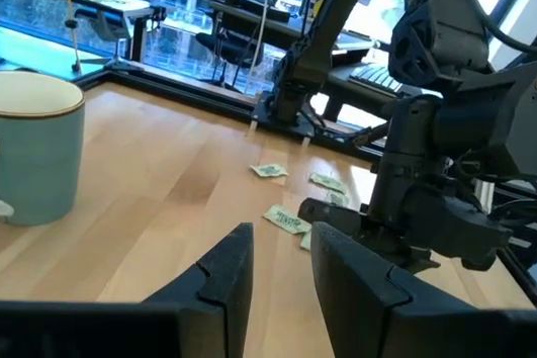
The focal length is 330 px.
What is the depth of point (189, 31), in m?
3.083
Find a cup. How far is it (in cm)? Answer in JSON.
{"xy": [17, 106], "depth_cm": 24.9}
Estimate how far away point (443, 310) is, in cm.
4.6
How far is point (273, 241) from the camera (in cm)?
38.0
